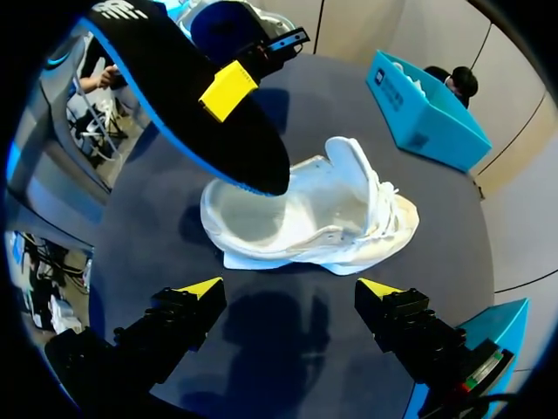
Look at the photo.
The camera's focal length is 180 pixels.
**How far off is the spot at pixel x=438, y=274 from whoever took this picture? Answer in cm. No need to be exact.**
24

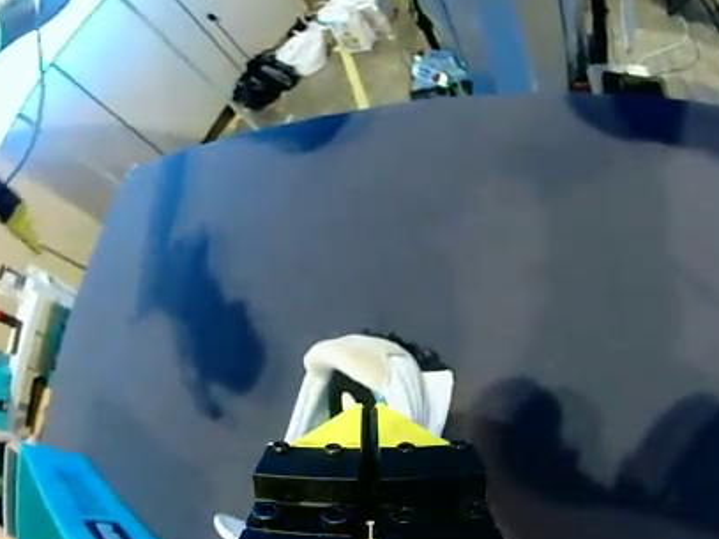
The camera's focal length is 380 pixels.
**How far off is the spot at pixel x=237, y=255 from whoever took this picture? Answer in cm. No need to be exact.**
48

